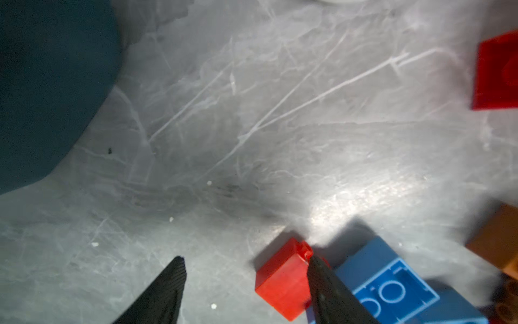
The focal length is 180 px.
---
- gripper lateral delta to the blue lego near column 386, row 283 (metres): 0.075 to the right
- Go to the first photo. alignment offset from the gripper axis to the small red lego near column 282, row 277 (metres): 0.021 to the right, 0.021 down
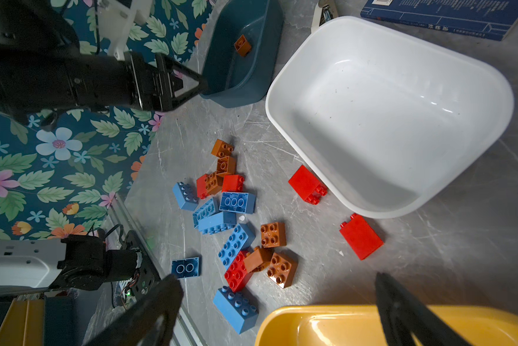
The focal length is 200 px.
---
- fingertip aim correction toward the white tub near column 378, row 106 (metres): 0.142 to the right, 0.039 up
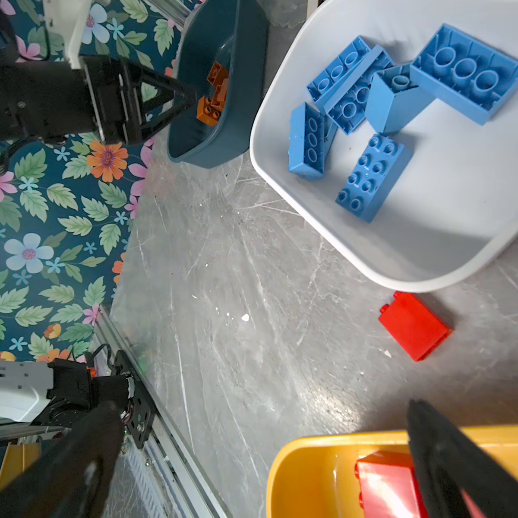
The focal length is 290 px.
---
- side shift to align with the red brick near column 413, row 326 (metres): 0.111 to the right
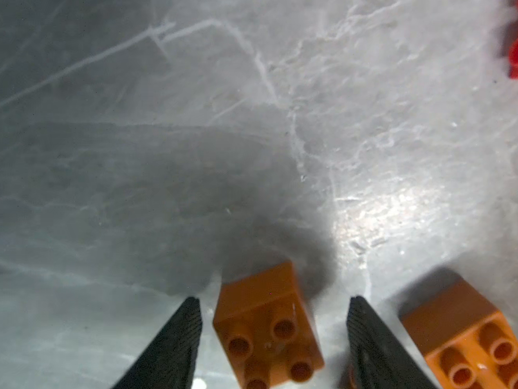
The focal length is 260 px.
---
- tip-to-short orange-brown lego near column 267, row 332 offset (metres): 0.003 to the left, 0.001 down, 0.006 back
